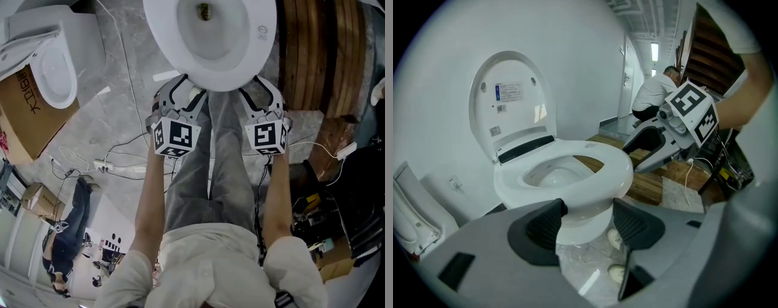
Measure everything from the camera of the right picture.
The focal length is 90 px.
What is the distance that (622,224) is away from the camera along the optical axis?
0.217 feet

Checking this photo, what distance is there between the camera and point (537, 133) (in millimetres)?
486

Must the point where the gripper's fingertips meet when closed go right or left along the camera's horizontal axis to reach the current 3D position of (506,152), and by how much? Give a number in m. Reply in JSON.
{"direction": "left", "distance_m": 0.361}

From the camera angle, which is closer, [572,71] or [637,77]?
[572,71]

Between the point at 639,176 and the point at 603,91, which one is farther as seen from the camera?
the point at 603,91

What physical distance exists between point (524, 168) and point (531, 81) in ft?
1.51

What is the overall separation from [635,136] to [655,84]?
111.0 centimetres

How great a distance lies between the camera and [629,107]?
224.4 cm

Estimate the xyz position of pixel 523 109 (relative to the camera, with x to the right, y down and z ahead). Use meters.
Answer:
(-0.320, -0.232, 0.390)

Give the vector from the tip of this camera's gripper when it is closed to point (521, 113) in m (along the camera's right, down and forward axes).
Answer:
(-0.335, -0.265, 0.278)

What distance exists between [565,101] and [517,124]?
0.49 meters

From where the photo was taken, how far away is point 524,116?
1.322 ft

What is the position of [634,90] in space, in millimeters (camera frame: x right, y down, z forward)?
(1507, -1953, 2232)

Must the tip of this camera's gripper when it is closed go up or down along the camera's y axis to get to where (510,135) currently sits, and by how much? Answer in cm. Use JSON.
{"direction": "up", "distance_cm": 14.7}

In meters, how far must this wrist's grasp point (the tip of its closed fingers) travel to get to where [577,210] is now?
0.03

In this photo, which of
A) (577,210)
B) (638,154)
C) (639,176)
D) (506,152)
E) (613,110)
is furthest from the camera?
(613,110)

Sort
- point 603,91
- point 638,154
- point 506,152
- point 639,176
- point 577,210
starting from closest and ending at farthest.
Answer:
point 577,210, point 506,152, point 639,176, point 638,154, point 603,91

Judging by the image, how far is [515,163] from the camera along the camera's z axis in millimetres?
337

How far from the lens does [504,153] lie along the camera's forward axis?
0.33 m

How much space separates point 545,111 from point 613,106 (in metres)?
1.37

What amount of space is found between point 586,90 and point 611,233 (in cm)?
129.1

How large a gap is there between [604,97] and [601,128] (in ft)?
1.49

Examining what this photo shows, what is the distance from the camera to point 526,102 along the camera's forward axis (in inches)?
15.38

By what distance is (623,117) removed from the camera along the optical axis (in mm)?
2102

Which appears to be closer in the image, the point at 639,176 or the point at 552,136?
the point at 552,136

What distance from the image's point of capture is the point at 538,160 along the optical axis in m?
0.38

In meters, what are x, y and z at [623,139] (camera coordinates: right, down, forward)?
(0.515, -0.206, 1.169)
